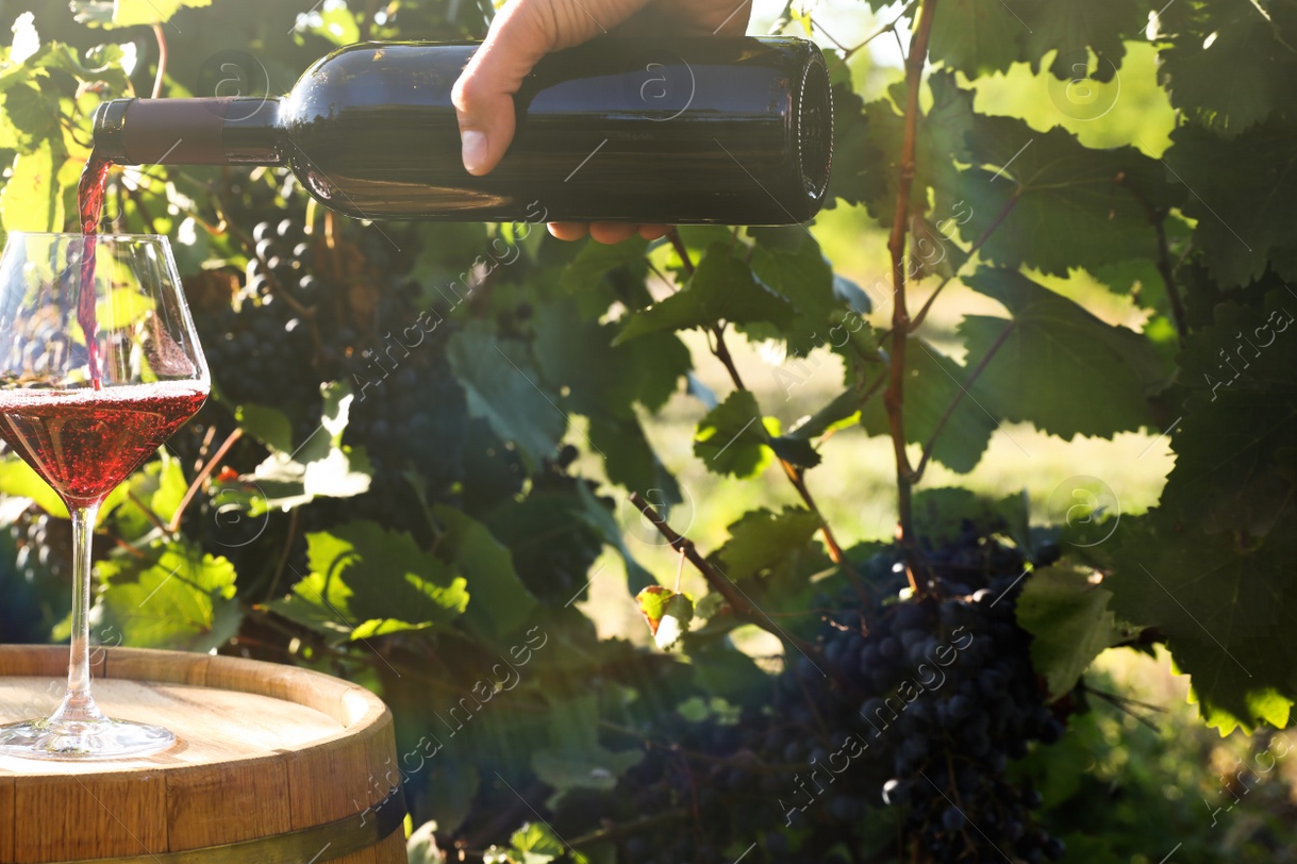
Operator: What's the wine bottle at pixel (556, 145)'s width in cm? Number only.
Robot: 6.7
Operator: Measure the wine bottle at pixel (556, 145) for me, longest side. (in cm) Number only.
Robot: 30.6
